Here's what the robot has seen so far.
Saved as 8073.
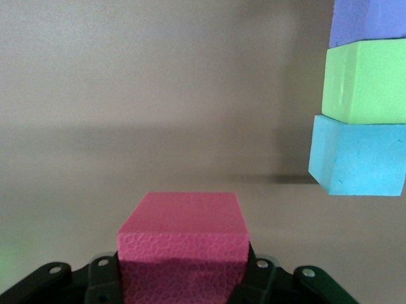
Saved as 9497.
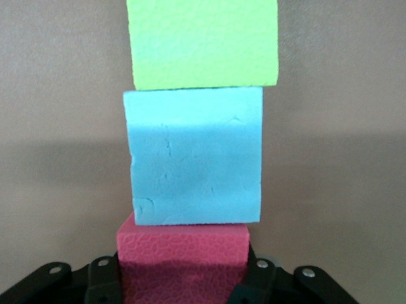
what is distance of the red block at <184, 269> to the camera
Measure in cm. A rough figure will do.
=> 11
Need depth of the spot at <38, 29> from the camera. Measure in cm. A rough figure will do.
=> 15
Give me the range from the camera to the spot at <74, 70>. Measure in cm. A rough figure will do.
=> 15
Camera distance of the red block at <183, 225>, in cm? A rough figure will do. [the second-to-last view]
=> 12
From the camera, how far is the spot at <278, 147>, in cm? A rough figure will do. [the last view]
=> 16
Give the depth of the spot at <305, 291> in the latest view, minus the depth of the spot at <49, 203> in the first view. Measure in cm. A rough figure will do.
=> -21
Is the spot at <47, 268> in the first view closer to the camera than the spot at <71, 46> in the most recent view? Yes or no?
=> Yes.
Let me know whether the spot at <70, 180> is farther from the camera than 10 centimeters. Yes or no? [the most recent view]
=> Yes.
